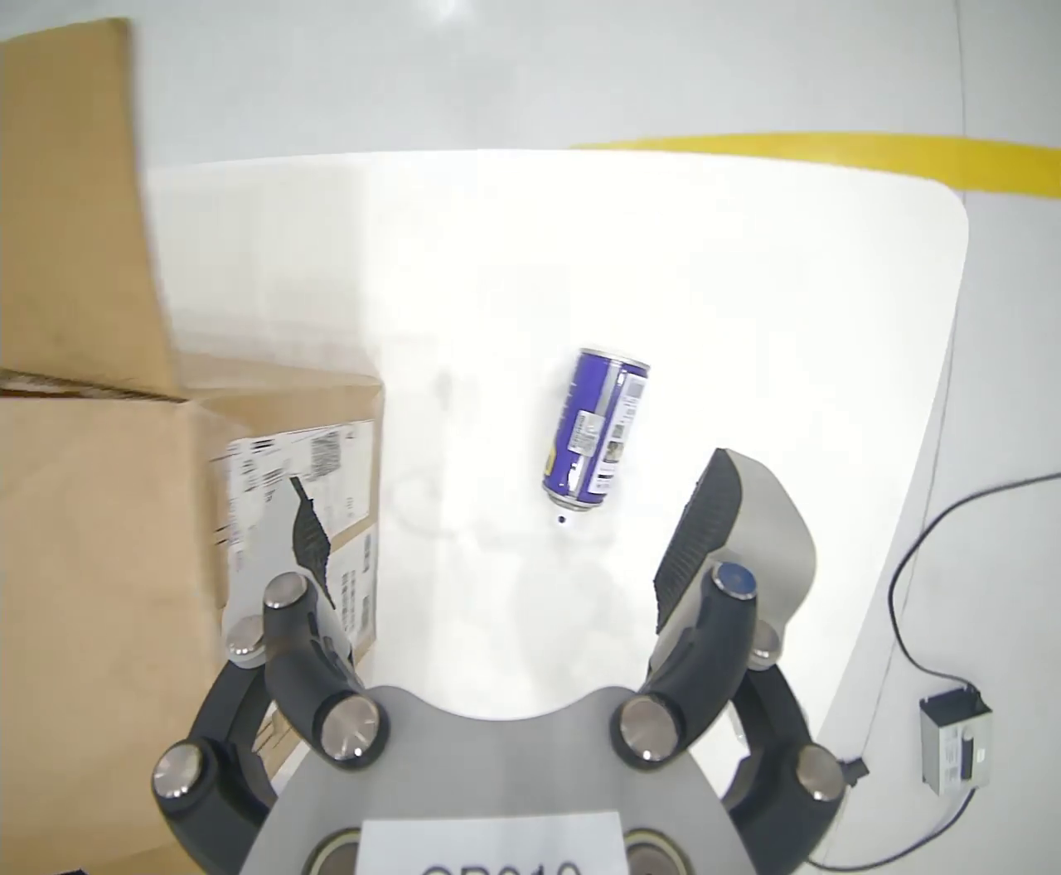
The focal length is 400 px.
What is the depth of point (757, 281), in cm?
25.1
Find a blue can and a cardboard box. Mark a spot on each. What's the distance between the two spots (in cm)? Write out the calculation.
Blue can: at (606, 390), depth ≈ 23.5 cm
Cardboard box: at (123, 520), depth ≈ 16.5 cm
Difference in the image plane ≈ 23.1 cm
Depth difference = 23.5 - 16.5 = 7.0 cm
Straight-line distance = √(difference in the image plane² + depth difference²) = √(23.1² + 7.0²) = 24.1 cm
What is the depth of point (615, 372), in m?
0.232
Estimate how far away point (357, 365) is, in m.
0.301
